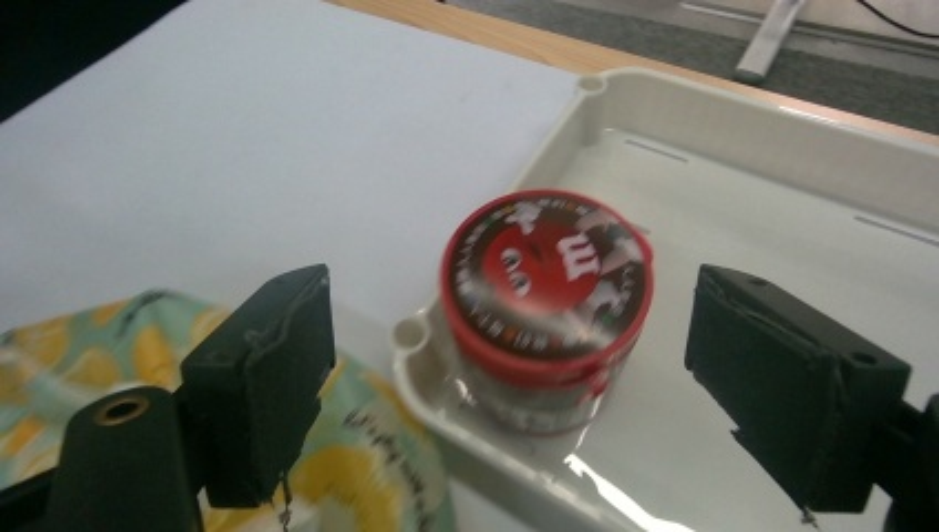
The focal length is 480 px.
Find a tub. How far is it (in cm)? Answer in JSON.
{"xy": [543, 284], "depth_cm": 13.9}
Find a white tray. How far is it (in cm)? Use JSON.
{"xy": [765, 167], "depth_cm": 24.9}
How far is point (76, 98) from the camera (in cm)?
35.3
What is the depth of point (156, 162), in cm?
30.7
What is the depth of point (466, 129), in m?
0.297
